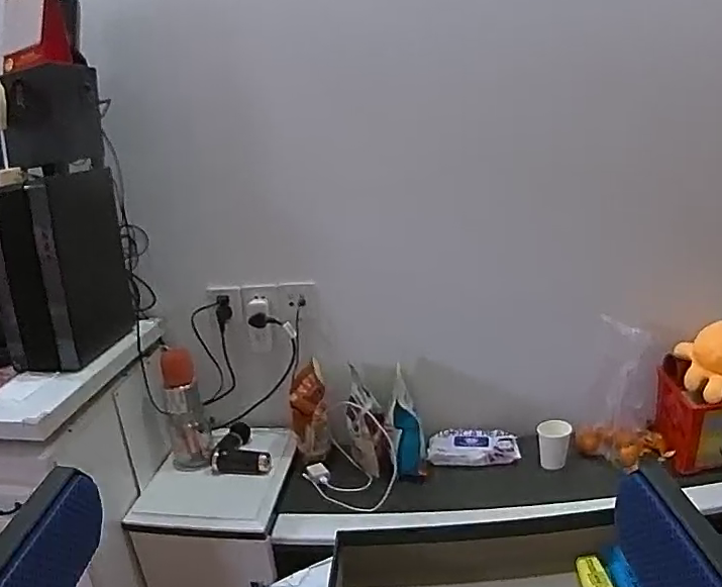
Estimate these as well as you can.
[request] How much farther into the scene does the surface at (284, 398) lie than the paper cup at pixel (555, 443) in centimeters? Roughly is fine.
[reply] by 19 cm
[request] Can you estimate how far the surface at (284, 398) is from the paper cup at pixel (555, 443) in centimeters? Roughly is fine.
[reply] It comes to 61 cm.
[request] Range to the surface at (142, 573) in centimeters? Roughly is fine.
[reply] Approximately 113 cm.
